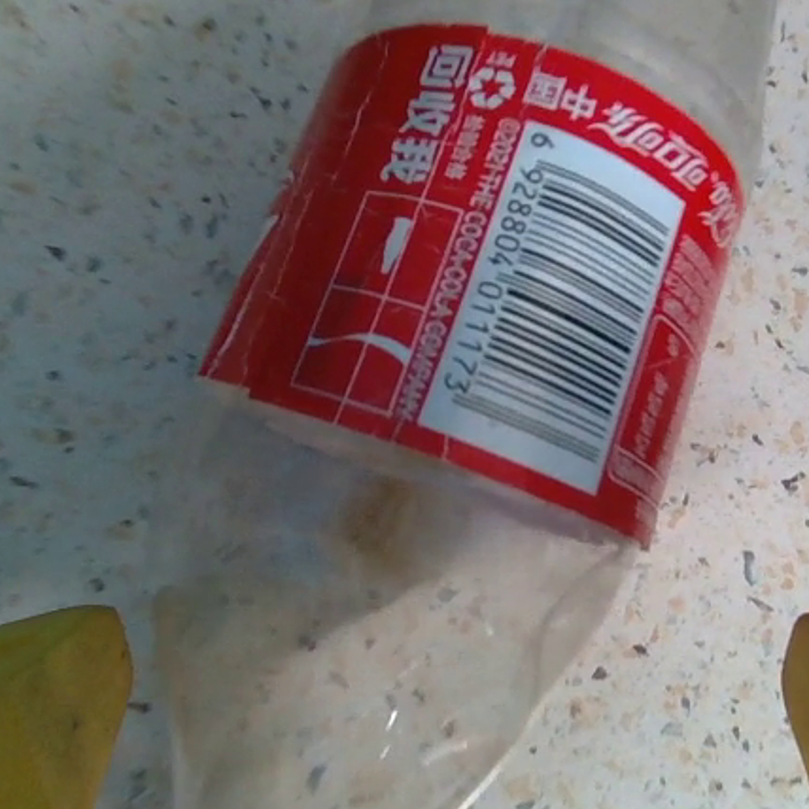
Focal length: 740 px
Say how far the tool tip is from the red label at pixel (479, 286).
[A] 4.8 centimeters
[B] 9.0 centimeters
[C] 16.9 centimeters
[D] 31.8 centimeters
[A]
